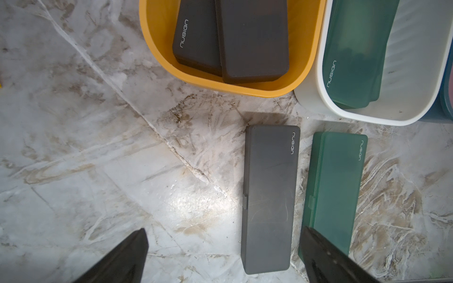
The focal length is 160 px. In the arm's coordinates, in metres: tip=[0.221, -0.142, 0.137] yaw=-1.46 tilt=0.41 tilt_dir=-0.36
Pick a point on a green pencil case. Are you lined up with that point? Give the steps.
Green pencil case: at (335, 169)
Where the gripper would land: (206, 175)
Gap right in the picture ≈ 0.180 m
Gap up in the picture ≈ 0.006 m
Picture right, in the arm's axes = (cos(yaw), sin(yaw)) = (cos(-1.46), sin(-1.46)) = (0.111, -0.994)
Picture up, in the arm's axes = (-sin(yaw), cos(yaw)) = (0.994, 0.111)
Move = gap right · picture right + gap up · picture up = 0.180 · (0.111, -0.994) + 0.006 · (0.994, 0.111) = (0.026, -0.178) m
New position = tip + move = (0.221, -0.142) + (0.026, -0.178) = (0.247, -0.320) m
Distance to move = √(0.026² + (-0.178)²) = 0.180 m
Lined up (within 0.02 m)? 0.180 ≥ 0.02, so no
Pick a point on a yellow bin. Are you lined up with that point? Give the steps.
Yellow bin: at (158, 11)
Where the gripper would land: (206, 175)
Gap right in the picture ≈ -0.044 m
Gap up in the picture ≈ 0.161 m
Picture right, in the arm's axes = (cos(yaw), sin(yaw)) = (cos(-1.46), sin(-1.46)) = (0.111, -0.994)
Picture up, in the arm's axes = (-sin(yaw), cos(yaw)) = (0.994, 0.111)
Move = gap right · picture right + gap up · picture up = -0.044 · (0.111, -0.994) + 0.161 · (0.994, 0.111) = (0.155, 0.062) m
New position = tip + move = (0.221, -0.142) + (0.155, 0.062) = (0.376, -0.080) m
Distance to move = √(0.155² + 0.062²) = 0.167 m
Lined up (within 0.02 m)? 0.167 ≥ 0.02, so no
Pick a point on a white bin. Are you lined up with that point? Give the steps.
White bin: at (409, 61)
Where the gripper would land: (206, 175)
Gap right in the picture ≈ 0.263 m
Gap up in the picture ≈ 0.142 m
Picture right, in the arm's axes = (cos(yaw), sin(yaw)) = (cos(-1.46), sin(-1.46)) = (0.111, -0.994)
Picture up, in the arm's axes = (-sin(yaw), cos(yaw)) = (0.994, 0.111)
Move = gap right · picture right + gap up · picture up = 0.263 · (0.111, -0.994) + 0.142 · (0.994, 0.111) = (0.170, -0.246) m
New position = tip + move = (0.221, -0.142) + (0.170, -0.246) = (0.391, -0.388) m
Distance to move = √(0.170² + (-0.246)²) = 0.299 m
Lined up (within 0.02 m)? 0.299 ≥ 0.02, so no
